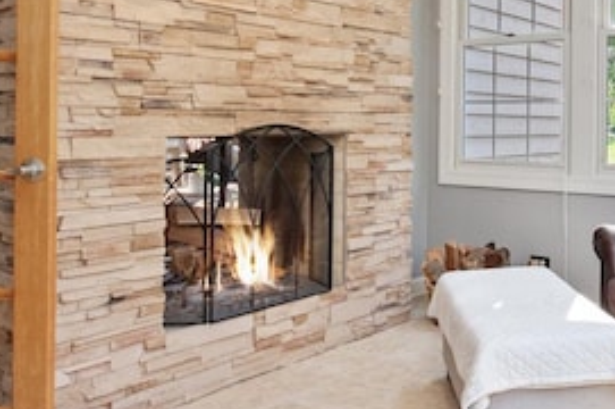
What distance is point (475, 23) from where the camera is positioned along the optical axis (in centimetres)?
425

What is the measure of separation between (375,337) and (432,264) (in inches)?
25.6

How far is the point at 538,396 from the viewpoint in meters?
2.09

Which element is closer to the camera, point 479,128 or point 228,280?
point 228,280

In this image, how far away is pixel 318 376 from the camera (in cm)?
320

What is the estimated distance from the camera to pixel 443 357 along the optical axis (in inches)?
124

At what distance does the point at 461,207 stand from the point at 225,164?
179 centimetres

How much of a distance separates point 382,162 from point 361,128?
0.80 ft

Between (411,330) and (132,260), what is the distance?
1603 mm

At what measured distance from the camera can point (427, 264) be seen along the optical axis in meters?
4.16

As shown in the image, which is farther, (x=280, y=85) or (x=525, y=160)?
(x=525, y=160)

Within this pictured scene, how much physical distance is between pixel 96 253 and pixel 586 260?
8.22 feet

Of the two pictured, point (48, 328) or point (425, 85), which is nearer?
point (48, 328)

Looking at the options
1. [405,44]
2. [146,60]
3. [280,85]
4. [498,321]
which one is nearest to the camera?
[498,321]

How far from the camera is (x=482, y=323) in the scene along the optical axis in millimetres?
2222

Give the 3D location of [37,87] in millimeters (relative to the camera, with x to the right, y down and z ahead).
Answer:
(-781, -363, 2274)

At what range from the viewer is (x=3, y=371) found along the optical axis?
104 inches

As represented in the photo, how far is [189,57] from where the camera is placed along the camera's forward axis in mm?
2861

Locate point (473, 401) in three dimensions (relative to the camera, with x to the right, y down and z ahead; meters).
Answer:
(0.49, 0.56, 2.06)

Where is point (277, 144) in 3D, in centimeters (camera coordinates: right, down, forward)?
(-13, -30, 352)

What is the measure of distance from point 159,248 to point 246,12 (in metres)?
1.04

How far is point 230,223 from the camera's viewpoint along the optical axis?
3.36 m

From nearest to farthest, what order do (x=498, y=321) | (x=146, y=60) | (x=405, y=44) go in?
1. (x=498, y=321)
2. (x=146, y=60)
3. (x=405, y=44)
